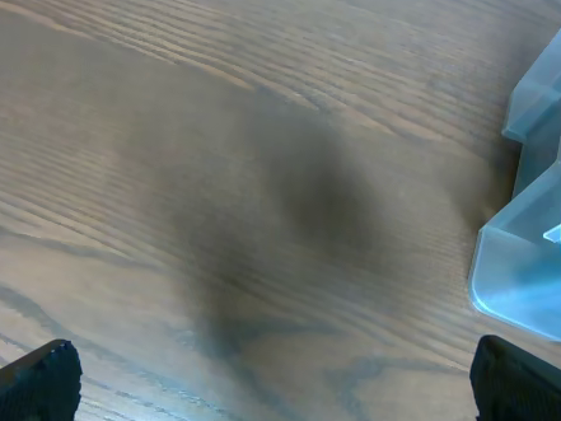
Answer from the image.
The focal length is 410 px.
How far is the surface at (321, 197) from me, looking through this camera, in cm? The surface at (321, 197) sits about 34.3 cm away.
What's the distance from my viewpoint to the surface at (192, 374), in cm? Its depth is about 28.1 cm.
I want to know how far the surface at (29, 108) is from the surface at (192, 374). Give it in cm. About 25.8 cm.
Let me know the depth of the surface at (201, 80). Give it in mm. Close to 373 mm.
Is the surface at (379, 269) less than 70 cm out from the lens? Yes.
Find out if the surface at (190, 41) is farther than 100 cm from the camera No.
